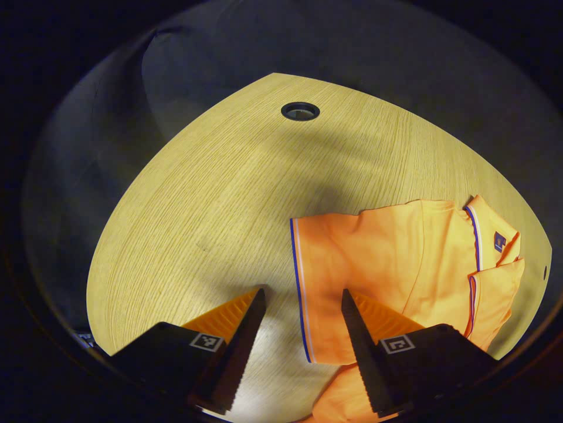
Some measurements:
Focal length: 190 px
I'd like the distance from the camera to the trimmed sleeve hem seen at (297, 280). Tell me briefly. Answer: Roughly 14.9 cm from the viewpoint.
does the light wood-grain tabletop seen at (211, 211) exceed 37 cm in distance from the camera
Yes or no? Answer: no
Using depth, how far is the trimmed sleeve hem seen at (297, 280) from the shirt seen at (399, 264)? Tell me briefly. Answer: About 9.8 cm, straight-line.
How far into the scene is point (425, 269), counting from the camera? Tell me briefly. Answer: Approximately 13.9 cm.
